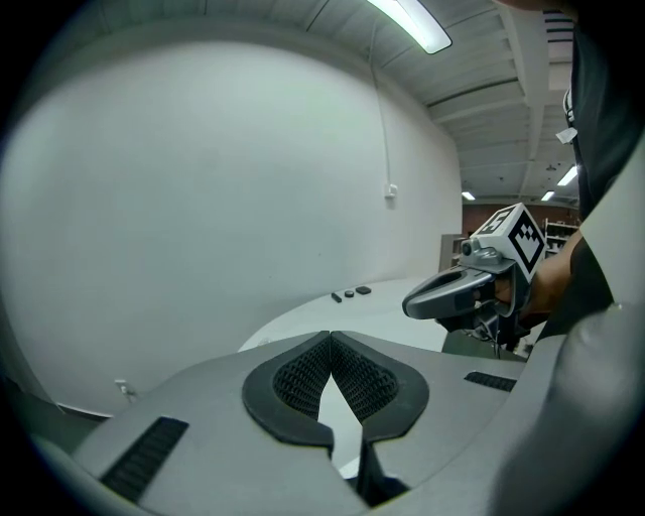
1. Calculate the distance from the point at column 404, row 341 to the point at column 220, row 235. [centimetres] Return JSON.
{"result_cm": 74.2}
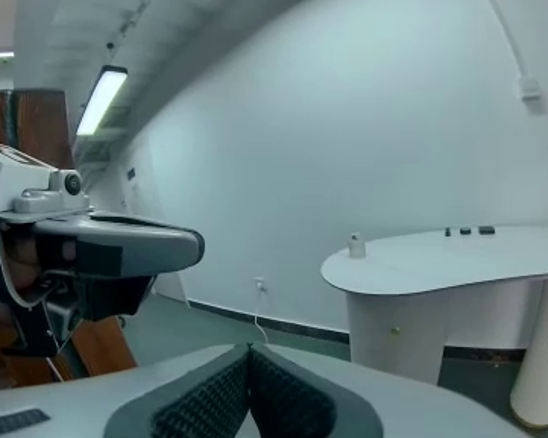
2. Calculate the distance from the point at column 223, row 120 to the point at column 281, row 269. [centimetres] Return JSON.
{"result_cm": 117.3}
